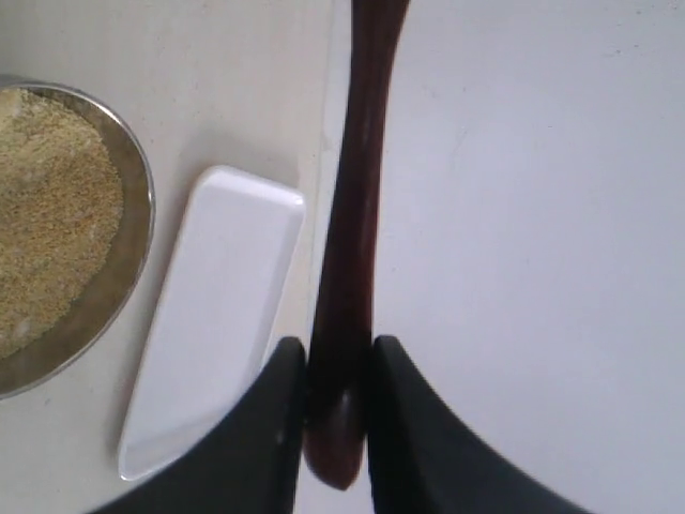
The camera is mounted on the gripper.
> Please verify whether the lens is less than 100 centimeters from the tabletop located at [535, 268].
yep
> Length of the straight line joining the metal bowl located at [133, 214] and the tabletop located at [535, 268]?
roughly 38.9 centimeters
> If I'm looking through this camera, how far away is point [495, 272]?
roughly 54.3 centimeters
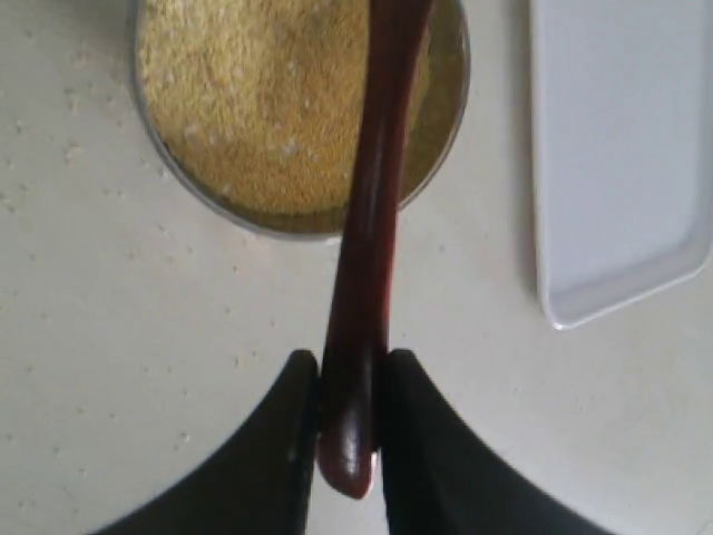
> Please verify whether the lens is less than 5 centimeters from the wooden spoon located at [373, 190].
nope
> Length of the straight line joining the millet located at [256, 100] and the wooden spoon located at [373, 190]?
roughly 13.2 centimeters
> If I'm looking through this camera, how far away is the white tray located at [613, 145]?
roughly 39.0 centimeters
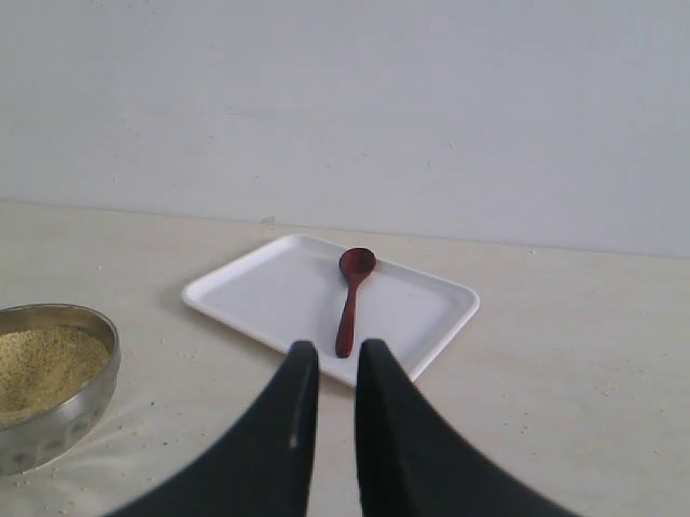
> Please verify whether the lens is less than 60 centimeters from the metal bowl located at [65, 414].
yep
> Length of the straight line joining point [630, 362] and the metal bowl located at [65, 414]?
roughly 44.5 centimeters
> If I'm looking through this camera, how far away is the tray located at [271, 292]?
roughly 56.1 centimeters
